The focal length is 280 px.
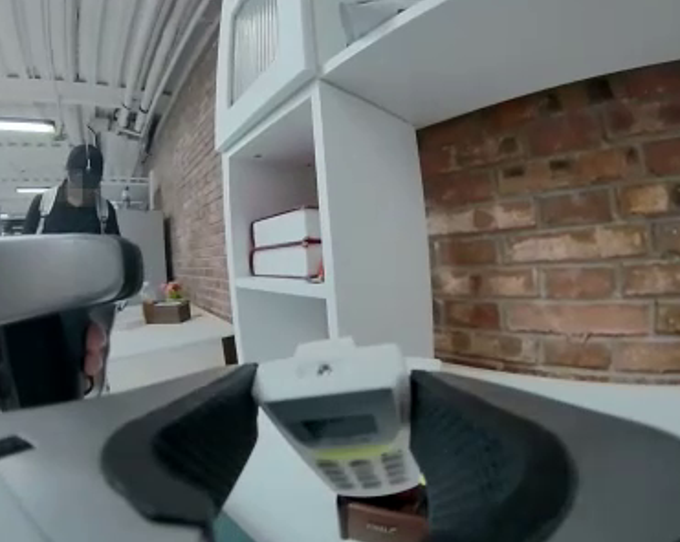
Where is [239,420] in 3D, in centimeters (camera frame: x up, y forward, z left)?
(-4.9, 8.3, 3.2)

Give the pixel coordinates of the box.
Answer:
(385,517)

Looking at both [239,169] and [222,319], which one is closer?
[239,169]

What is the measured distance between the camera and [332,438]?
0.310ft

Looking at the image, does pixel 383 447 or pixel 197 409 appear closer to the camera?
pixel 197 409

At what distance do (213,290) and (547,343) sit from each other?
1.53 metres

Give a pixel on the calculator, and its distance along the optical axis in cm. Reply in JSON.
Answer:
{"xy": [340, 425], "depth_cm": 8.9}

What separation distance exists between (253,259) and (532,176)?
516 mm

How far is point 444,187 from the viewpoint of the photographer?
50.4 centimetres

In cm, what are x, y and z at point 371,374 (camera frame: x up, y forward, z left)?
(-3.1, 8.2, -0.9)

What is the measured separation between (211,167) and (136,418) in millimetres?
1597

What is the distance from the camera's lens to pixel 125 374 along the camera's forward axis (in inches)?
33.76

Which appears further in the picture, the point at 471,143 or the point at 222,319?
the point at 222,319

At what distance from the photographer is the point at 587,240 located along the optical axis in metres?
0.34

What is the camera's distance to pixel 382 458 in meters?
0.10

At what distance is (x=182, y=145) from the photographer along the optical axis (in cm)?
179.4

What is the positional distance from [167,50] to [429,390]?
2.40 metres

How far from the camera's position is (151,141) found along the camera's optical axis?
2.75 metres

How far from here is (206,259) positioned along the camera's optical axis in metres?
1.55
